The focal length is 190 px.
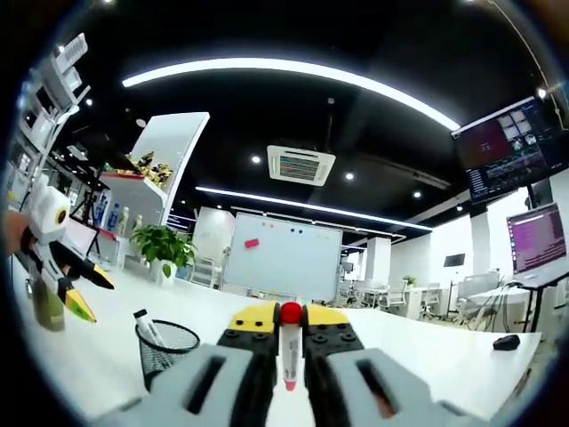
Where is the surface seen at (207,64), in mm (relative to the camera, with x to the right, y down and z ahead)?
(-839, -1459, 1248)

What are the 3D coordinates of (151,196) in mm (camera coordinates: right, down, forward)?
(-947, -117, 985)

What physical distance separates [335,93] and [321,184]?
156.5 centimetres

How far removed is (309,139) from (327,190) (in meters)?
1.651

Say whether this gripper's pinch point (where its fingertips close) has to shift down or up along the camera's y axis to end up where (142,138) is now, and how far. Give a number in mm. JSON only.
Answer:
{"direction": "up", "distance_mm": 751}

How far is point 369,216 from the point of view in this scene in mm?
4760

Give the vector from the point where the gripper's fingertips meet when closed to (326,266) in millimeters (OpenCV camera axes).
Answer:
(253, 363, 1302)

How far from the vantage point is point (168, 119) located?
127.9 centimetres

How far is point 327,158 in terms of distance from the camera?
2.469 meters

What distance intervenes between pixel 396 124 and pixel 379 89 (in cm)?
123.2

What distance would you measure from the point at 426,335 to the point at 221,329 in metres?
0.676

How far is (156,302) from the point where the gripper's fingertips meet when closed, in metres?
0.625

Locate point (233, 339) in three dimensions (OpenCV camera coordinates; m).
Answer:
(-0.024, 0.051, 0.060)

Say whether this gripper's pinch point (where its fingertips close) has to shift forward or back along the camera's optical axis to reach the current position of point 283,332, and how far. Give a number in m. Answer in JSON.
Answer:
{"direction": "back", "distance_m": 0.027}

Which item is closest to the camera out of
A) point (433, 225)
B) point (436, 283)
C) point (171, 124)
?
point (171, 124)

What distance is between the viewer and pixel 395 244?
22.095 ft

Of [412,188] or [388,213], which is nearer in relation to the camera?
[412,188]

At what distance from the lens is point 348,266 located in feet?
18.797

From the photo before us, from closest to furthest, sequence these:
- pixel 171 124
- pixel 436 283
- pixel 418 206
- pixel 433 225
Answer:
pixel 171 124 → pixel 436 283 → pixel 418 206 → pixel 433 225

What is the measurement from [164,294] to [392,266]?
24.629 feet

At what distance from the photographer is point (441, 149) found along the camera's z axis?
95.12 inches

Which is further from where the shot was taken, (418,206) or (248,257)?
(418,206)

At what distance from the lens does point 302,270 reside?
140.6 cm

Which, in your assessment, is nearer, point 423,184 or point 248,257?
point 248,257

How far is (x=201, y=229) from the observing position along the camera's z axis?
5080 millimetres

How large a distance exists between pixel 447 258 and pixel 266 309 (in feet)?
17.043

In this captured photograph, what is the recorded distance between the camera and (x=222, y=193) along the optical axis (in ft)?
16.188
